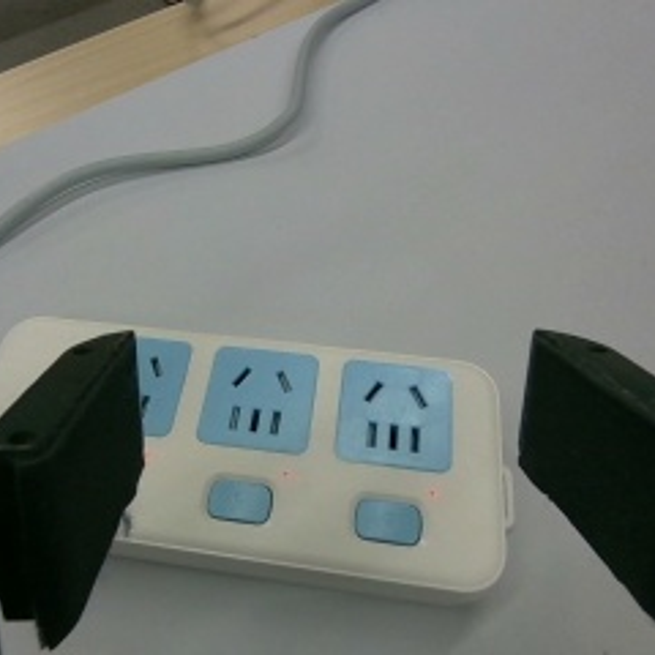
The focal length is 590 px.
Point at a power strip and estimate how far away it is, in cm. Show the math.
Pixel: (328, 481)
Edges: (217, 570), (251, 340)
Size in the image = √((251 − 217)² + (570 − 340)²) = 232 px
Real size ≈ 7.1 cm
Distance from the camera = focal length × real size / size in the image = 590 × 7.1 / 232 = 18.1 cm
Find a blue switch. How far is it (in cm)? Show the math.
Pixel: (388, 519)
Edges: (356, 522), (421, 522)
Size in the image = 421 − 356 = 65 px
Real size ≈ 1.8 cm
Distance from the camera = focal length × real size / size in the image = 590 × 1.8 / 65 = 16.3 cm
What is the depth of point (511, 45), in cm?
34.0
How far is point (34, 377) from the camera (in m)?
0.194
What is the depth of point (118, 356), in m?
0.090
